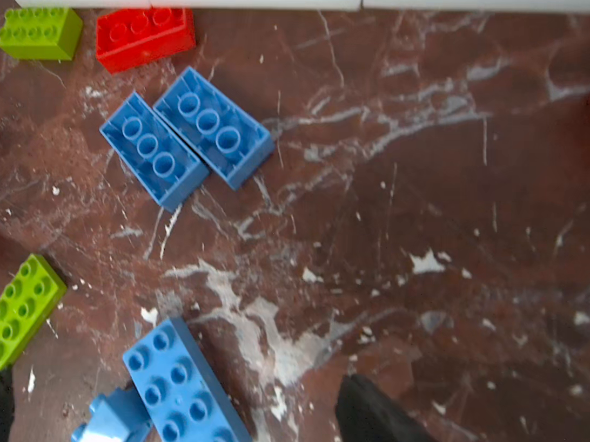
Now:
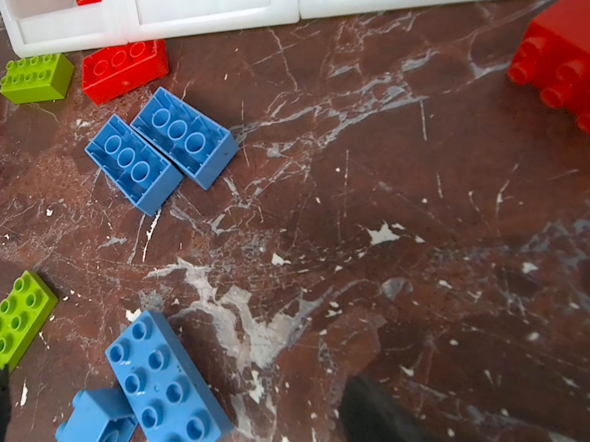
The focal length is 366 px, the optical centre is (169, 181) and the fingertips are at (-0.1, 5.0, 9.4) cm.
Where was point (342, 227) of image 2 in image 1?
[383, 249]
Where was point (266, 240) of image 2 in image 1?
[298, 252]
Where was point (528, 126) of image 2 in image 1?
out of view
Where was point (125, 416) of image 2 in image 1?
[143, 423]
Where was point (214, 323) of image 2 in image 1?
[236, 333]
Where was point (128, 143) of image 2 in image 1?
[149, 128]
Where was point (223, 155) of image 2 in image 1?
[259, 155]
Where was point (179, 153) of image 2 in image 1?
[207, 146]
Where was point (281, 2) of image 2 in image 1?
out of view
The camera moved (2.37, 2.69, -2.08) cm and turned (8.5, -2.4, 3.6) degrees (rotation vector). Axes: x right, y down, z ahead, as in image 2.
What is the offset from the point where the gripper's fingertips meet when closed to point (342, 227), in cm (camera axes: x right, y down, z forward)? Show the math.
Match in image 1: (383, 249)
Lens distortion: small
Without the rotation = (383, 249) rotated by (-8.5, 2.4, -3.6) degrees = (419, 295)
Disparity in x = 419 - 342 = 77 px
Pixels from centre = 419 - 169 = 250 px
Depth = (focal length * move right - pixels from centre * move ahead) / disparity = (366 * 2.37 - 250 * (-2.08)) / 77 = (867.42 - (-520)) / 77 = 1387.42 / 77 = 18.0 cm
Right of the camera ≈ 8.6 cm
Down from the camera ≈ 2.1 cm
From the fingertips = (right, down, depth) - fingertips = (8.6, 2.1, 18.0) - (-0.1, 5.0, 9.4) = (8.7, -2.9, 8.6) cm
Between the fingers? no
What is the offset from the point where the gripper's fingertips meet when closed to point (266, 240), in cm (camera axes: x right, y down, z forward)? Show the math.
Match in image 1: (298, 252)
Lens distortion: small
Without the rotation = (298, 252) rotated by (-8.5, 2.4, -3.6) degrees = (327, 303)
Disparity in y = 303 - 240 = 63 px
Pixels from centre = 303 - 181 = 122 px
Depth = (focal length * move down - pixels from centre * move ahead) / disparity = (366 * 2.69 - 122 * (-2.08)) / 63 = (984.54 - (-253.76)) / 63 = 1238.3 / 63 = 19.7 cm
Right of the camera ≈ 5.2 cm
Down from the camera ≈ 3.0 cm
From the fingertips = (right, down, depth) - fingertips = (5.2, 3.0, 19.7) - (-0.1, 5.0, 9.4) = (5.3, -2.0, 10.3) cm
Between the fingers? no
